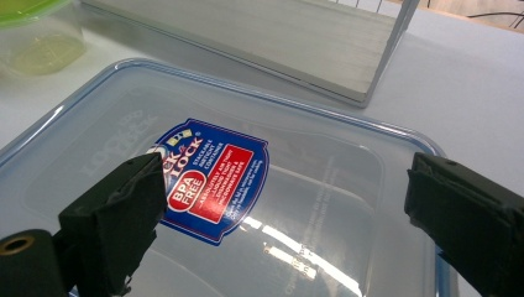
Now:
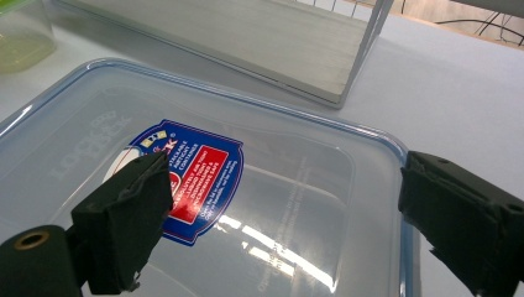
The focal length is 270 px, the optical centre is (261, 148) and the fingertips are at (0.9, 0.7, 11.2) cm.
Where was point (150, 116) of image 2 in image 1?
[175, 115]
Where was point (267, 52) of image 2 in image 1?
[290, 50]
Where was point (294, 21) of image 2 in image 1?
[317, 19]
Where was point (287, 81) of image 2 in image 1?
[310, 79]
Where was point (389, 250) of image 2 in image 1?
[423, 257]
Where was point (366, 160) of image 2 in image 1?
[395, 160]
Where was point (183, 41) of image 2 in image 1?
[206, 41]
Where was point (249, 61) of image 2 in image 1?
[271, 59]
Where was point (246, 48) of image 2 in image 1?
[268, 47]
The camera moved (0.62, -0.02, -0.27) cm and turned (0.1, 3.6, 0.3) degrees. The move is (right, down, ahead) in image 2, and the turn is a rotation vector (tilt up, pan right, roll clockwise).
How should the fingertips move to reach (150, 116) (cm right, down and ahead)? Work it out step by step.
In image 1: (175, 115)
Lens distortion: small
With the camera's turn undone = (175, 115) rotated by (-0.1, -3.6, -0.3) degrees = (156, 115)
Shift in x = 156 - 150 = 6 px, too small to triangulate
Depth ~ 23.3 cm
Right of the camera = (x - centre x) * depth / focal length = (150 - 261) * 23.3 / 270 = -9.6 cm
Down from the camera = (y - centre y) * depth / focal length = (116 - 148) * 23.3 / 270 = -2.8 cm
Offset = (right, down, depth) - fingertips = (-9.6, -2.8, 23.3) - (0.9, 0.7, 11.2) = (-10.5, -3.5, 12.1) cm
Between the fingers? no
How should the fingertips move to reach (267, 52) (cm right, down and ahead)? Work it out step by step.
In image 1: (290, 50)
Lens distortion: small
With the camera's turn undone = (290, 50) rotated by (-0.1, -3.6, -0.3) degrees = (272, 51)
Shift in x = 272 - 267 = 5 px, too small to triangulate
Depth ~ 27.5 cm
Right of the camera = (x - centre x) * depth / focal length = (267 - 261) * 27.5 / 270 = 0.6 cm
Down from the camera = (y - centre y) * depth / focal length = (52 - 148) * 27.5 / 270 = -9.8 cm
Offset = (right, down, depth) - fingertips = (0.6, -9.8, 27.5) - (0.9, 0.7, 11.2) = (-0.3, -10.5, 16.3) cm
Between the fingers? no
